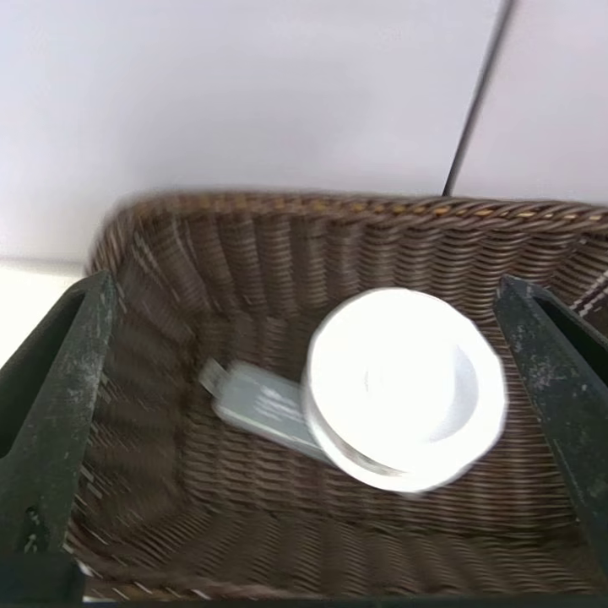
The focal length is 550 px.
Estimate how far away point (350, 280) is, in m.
0.329
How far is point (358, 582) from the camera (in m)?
0.241
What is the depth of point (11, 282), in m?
0.420
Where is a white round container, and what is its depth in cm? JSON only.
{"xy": [404, 372], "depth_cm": 30.1}
